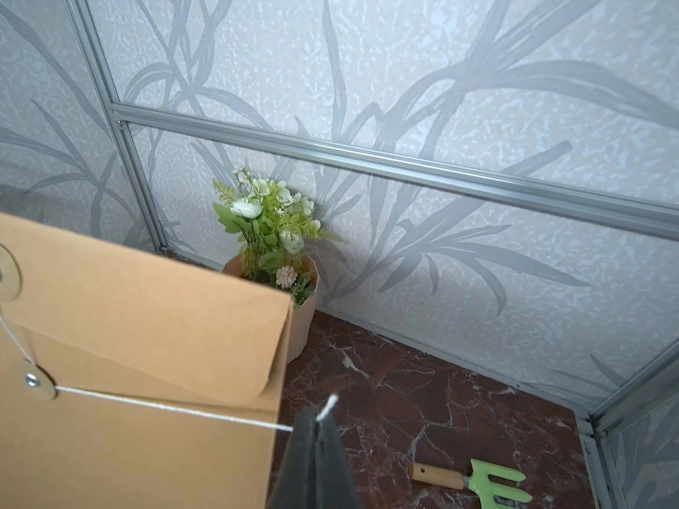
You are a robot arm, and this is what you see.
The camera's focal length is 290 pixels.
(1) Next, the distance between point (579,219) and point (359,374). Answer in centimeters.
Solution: 45.9 cm
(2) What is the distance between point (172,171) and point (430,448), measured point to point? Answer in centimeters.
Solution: 84.0 cm
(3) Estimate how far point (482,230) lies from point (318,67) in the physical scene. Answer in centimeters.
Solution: 39.0 cm
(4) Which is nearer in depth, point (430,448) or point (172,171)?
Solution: Point (430,448)
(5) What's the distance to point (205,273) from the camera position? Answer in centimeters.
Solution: 9.7 cm
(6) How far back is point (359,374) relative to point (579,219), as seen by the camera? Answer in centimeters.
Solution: 14.4 cm
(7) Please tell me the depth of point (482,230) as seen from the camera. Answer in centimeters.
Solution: 54.0 cm
